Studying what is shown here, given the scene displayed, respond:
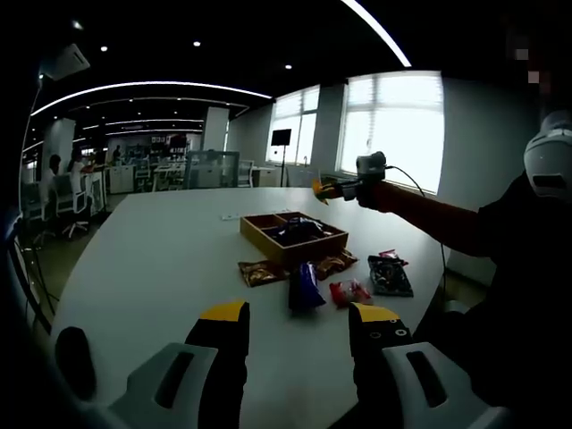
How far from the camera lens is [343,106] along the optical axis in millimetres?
2731

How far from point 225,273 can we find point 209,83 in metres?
4.233

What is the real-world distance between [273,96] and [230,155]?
359.1cm

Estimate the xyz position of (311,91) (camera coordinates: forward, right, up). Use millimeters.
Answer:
(3282, 315, 2636)

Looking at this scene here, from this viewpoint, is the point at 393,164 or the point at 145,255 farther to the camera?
the point at 393,164

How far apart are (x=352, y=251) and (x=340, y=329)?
0.268 meters

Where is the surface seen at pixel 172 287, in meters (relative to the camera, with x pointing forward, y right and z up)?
(0.241, -0.200, -0.113)

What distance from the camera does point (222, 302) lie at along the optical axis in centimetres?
24.0

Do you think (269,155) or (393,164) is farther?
(269,155)

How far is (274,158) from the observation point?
4.159 m

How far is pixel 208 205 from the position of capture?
72.7cm

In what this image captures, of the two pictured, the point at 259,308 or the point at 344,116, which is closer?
the point at 259,308

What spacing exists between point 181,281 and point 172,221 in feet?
1.065

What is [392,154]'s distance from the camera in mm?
2275

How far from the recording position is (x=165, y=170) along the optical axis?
271.4 cm

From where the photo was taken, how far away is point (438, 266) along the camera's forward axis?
40.1 cm

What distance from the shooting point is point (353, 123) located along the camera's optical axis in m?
2.688

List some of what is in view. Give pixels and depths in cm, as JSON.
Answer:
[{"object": "white table", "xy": [161, 250], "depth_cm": 33.2}, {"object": "blue packet", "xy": [305, 287], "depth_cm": 24.6}, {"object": "red packet", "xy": [349, 291], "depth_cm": 27.3}, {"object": "brown packet", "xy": [261, 272], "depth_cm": 32.0}, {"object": "wooden tray", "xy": [259, 237], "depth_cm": 41.1}, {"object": "dark packet", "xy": [390, 275], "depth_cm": 32.8}]
